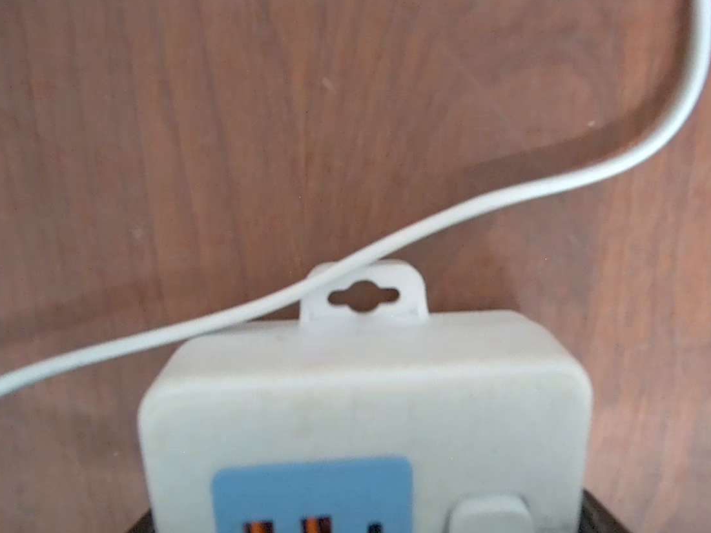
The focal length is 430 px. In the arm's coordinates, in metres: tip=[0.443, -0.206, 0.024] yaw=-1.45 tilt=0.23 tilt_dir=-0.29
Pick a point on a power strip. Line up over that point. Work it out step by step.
Power strip: at (362, 452)
Spot straight below the gripper: (380, 499)
Offset right in the image ≈ -0.005 m
Offset up in the image ≈ 0.029 m
Image right, in the arm's axes = (cos(yaw), sin(yaw)) = (cos(-1.45), sin(-1.45)) = (0.121, -0.993)
Image up, in the arm's axes = (-sin(yaw), cos(yaw)) = (0.993, 0.121)
Move = offset right × image right + offset up × image up = -0.005 × (0.121, -0.993) + 0.029 × (0.993, 0.121) = (0.028, 0.008) m
New position = tip + move = (0.443, -0.206) + (0.028, 0.008) = (0.471, -0.198) m
Length of the move = √(0.028² + 0.008²) = 0.029 m
Lined up before the move (within 0.02 m)? 0.029 ≥ 0.02, so no
